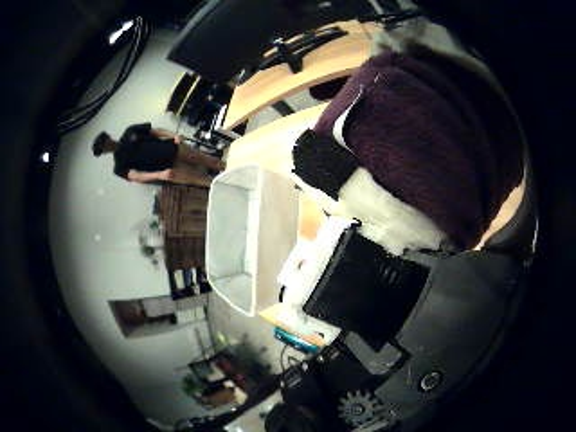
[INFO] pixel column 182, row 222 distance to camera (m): 1.77
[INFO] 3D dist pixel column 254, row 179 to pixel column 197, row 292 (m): 2.82
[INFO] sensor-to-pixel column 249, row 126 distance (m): 1.89
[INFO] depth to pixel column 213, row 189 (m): 0.39
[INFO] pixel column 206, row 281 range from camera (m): 2.25
